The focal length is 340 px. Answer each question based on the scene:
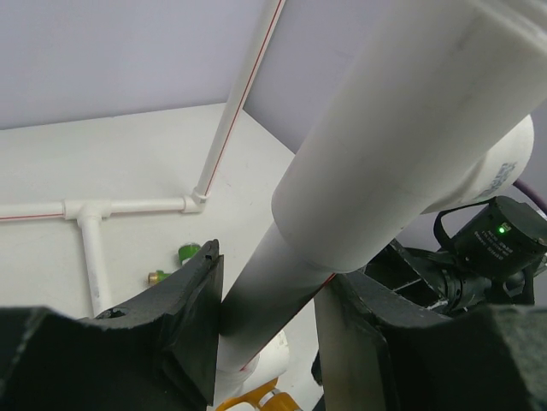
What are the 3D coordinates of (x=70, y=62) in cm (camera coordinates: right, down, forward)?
(-34.0, -25.6, 57.0)

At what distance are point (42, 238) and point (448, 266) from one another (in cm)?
52.0

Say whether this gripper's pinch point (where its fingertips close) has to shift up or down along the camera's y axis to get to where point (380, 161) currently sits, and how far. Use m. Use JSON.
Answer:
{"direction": "up", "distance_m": 0.028}

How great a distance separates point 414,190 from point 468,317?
0.117ft

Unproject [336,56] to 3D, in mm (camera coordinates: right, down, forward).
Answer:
(161, -393, 842)

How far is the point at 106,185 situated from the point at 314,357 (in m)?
0.450

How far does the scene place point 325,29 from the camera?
834 mm

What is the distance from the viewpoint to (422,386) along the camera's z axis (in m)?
0.053

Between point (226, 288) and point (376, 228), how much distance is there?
495 millimetres

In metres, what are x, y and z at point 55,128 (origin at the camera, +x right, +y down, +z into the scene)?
(-0.400, -0.160, 0.624)

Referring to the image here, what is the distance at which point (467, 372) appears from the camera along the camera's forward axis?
42 mm

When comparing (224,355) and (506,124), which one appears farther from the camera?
(224,355)

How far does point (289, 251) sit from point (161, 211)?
542 millimetres

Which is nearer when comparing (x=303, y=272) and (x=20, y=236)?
(x=303, y=272)

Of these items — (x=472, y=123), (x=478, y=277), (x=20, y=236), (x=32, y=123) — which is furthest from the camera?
(x=32, y=123)

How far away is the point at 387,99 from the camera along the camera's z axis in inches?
2.49

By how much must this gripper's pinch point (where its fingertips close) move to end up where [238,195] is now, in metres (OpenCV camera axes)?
(-0.071, -0.057, 0.576)

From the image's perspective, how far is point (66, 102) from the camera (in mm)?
617

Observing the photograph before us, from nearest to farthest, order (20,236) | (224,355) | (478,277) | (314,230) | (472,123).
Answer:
1. (472,123)
2. (314,230)
3. (224,355)
4. (478,277)
5. (20,236)

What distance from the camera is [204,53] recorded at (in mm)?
779

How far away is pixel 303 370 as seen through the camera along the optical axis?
1.696 feet

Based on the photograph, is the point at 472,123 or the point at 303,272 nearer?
the point at 472,123

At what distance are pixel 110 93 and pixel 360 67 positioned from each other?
724mm

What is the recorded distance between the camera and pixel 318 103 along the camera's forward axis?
0.912 m

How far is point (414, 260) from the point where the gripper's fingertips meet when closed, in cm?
17.7

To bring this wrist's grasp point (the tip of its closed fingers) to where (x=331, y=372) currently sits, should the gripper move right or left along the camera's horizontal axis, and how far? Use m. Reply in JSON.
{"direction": "right", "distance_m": 0.022}

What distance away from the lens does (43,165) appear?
559 mm
